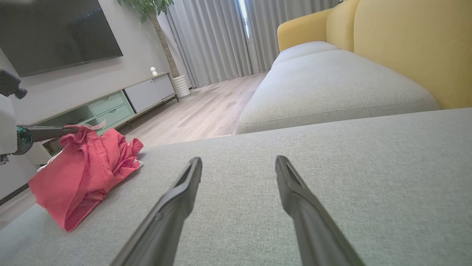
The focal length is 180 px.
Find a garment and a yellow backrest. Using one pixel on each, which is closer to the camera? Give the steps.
Garment: at (84, 174), depth: about 29.9 cm
Yellow backrest: at (412, 44), depth: about 54.2 cm
Depths: 29.9 < 54.2
Closer: garment
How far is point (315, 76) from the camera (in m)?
0.696
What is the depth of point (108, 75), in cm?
231.8
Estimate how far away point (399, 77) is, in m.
0.518
